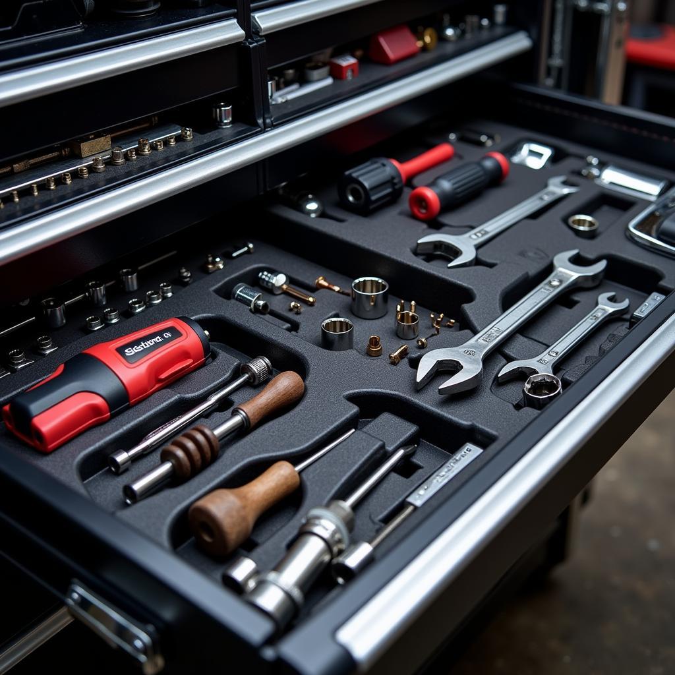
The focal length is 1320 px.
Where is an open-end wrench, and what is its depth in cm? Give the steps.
Pixel: (505, 326)
Edge pixels: (418, 388), (604, 260)
Span in the image = sqrt((604 - 418)^2 + (388 - 260)^2) = 226 px
Physical span ≈ 20.9 cm
Depth = focal length * physical span / span in the image = 1320 * 20.9 / 226 = 122.1 cm
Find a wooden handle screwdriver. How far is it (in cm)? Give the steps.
Pixel: (209, 440)
Edge pixels: (124, 498), (301, 377)
Span in the image = sqrt((301 - 124)^2 + (498 - 377)^2) = 214 px
Physical span ≈ 17.3 cm
Depth = focal length * physical span / span in the image = 1320 * 17.3 / 214 = 106.7 cm
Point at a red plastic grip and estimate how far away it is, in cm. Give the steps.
Pixel: (424, 161)
Edge pixels: (399, 172), (454, 148)
Span in the image = sqrt((454 - 399)^2 + (172 - 148)^2) = 60 px
Physical span ≈ 6.9 cm
Depth = focal length * physical span / span in the image = 1320 * 6.9 / 60 = 151.8 cm
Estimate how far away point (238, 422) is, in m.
1.111
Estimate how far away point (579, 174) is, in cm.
152.7
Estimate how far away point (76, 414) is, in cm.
108.1
